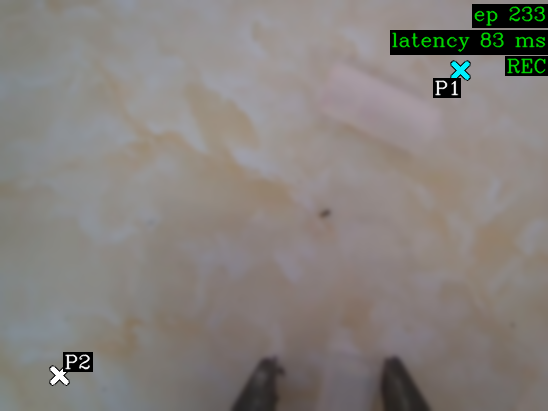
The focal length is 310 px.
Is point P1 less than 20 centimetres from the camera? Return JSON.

{"value": true}

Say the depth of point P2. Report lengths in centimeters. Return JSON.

{"value_cm": 11.1}

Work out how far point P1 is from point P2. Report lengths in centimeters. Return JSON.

{"value_cm": 15.9}

